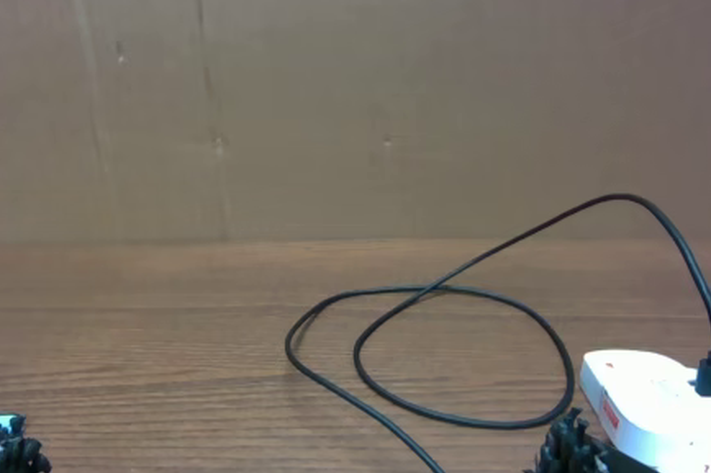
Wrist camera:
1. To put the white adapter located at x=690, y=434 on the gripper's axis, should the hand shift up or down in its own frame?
Down.
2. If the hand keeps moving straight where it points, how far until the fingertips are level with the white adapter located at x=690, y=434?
Approx. 13.3 centimeters.
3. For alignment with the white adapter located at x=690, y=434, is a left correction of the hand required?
no
